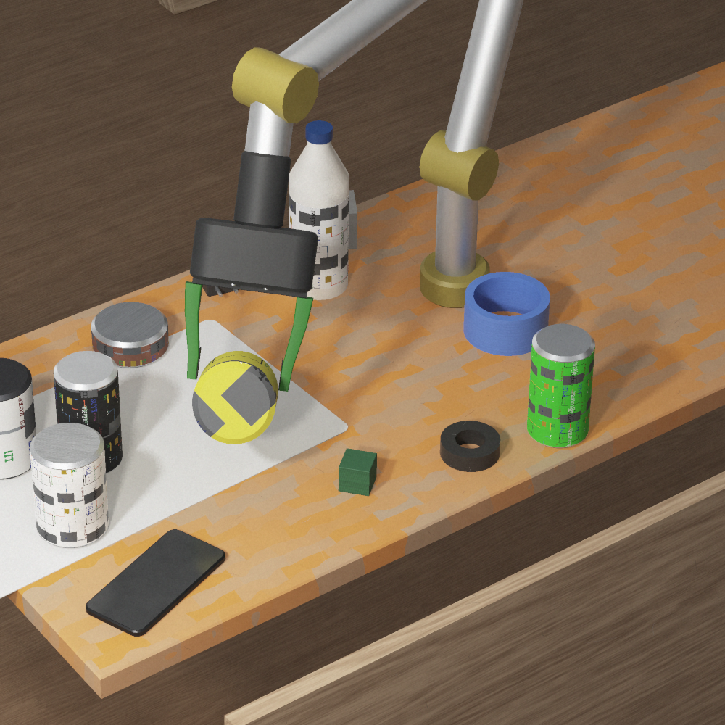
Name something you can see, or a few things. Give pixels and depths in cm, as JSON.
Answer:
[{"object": "can", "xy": [69, 485], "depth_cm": 264.1}]

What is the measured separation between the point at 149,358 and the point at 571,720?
65.6cm

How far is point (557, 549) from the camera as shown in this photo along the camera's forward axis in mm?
4020

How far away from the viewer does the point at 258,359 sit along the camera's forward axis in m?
2.767

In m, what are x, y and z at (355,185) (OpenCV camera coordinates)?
(-0.012, -0.320, 4.821)

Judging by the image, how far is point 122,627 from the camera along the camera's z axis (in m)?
2.593

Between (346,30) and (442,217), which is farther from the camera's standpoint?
(442,217)

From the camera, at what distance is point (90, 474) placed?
8.677 ft

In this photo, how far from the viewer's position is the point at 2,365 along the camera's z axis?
9.047 ft

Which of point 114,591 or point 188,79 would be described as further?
point 188,79

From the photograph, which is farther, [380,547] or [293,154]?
[293,154]

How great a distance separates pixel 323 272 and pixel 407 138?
6.421 ft

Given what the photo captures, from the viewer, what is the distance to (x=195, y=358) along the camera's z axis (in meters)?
2.742

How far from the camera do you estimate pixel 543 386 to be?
2790 mm

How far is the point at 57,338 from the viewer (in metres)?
2.984

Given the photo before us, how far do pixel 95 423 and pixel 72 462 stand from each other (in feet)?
0.382

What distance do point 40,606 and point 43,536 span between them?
0.096m

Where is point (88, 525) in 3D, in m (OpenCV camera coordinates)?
(-0.276, 0.165, 2.679)
